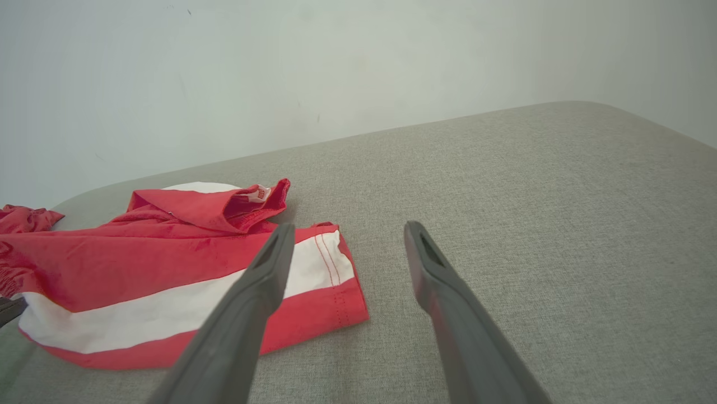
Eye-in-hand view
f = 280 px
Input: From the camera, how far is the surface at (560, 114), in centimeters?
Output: about 36.9 cm
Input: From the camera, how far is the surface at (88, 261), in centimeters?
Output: about 21.5 cm
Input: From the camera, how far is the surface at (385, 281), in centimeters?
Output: about 19.8 cm
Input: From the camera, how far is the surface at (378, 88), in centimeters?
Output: about 56.6 cm
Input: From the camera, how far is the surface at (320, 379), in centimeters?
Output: about 16.2 cm
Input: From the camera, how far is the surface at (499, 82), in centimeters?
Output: about 54.7 cm
